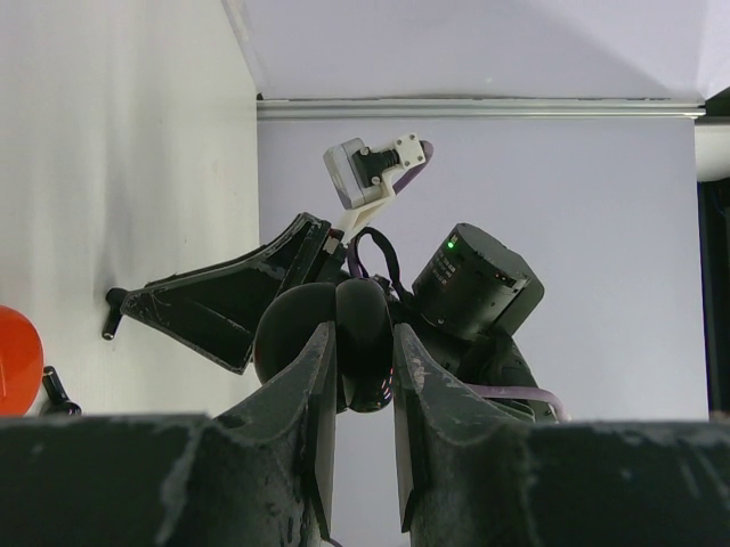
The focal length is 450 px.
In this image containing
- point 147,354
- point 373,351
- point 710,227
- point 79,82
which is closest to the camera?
point 373,351

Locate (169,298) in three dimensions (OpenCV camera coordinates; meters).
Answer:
(-0.119, 0.015, 0.260)

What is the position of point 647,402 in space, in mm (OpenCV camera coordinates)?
(565, 268, 905)

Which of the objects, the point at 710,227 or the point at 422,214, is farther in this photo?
the point at 710,227

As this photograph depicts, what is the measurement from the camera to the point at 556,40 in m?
0.708

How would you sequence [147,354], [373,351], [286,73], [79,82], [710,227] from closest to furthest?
1. [373,351]
2. [79,82]
3. [147,354]
4. [286,73]
5. [710,227]

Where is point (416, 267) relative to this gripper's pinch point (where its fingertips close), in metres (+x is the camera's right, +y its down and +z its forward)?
(0.091, -0.030, 0.737)

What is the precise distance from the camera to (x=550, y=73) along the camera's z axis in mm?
811

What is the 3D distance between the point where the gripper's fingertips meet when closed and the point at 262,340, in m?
0.038

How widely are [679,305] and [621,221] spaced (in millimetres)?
215

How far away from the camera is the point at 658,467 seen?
0.032 meters

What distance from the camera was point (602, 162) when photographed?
92.1 cm

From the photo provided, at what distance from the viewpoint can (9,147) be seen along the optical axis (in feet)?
0.640

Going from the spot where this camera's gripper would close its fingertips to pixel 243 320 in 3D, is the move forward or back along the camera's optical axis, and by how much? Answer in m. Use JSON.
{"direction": "forward", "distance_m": 0.116}

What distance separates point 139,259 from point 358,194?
0.561ft

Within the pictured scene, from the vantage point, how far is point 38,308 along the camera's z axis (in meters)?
0.210

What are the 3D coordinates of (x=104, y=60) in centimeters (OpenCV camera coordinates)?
(-17.0, -13.4, 27.9)

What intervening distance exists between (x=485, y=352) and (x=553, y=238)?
26.70 inches

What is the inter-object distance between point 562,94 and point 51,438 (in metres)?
1.020

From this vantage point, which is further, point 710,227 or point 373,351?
point 710,227

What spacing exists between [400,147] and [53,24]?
19.6cm

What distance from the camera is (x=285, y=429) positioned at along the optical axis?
2.62 inches

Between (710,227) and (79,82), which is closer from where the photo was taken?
(79,82)

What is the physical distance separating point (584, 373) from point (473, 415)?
0.942 metres

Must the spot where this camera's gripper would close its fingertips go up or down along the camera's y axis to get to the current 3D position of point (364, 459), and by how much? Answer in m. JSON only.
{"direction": "down", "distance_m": 0.346}

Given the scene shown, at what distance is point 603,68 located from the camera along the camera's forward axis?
0.798 meters

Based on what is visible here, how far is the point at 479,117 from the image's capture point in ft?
2.979
